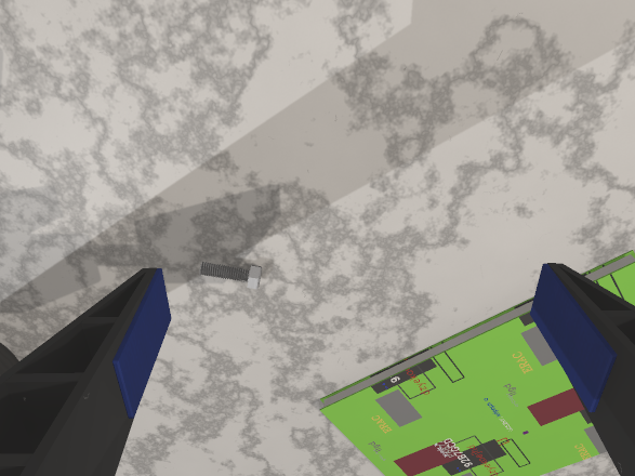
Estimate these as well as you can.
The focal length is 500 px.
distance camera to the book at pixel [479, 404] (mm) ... 323
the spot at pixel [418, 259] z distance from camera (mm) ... 281
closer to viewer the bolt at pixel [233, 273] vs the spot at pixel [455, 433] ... bolt at pixel [233, 273]
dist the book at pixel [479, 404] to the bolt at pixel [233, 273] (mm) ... 181
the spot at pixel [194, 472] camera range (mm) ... 382
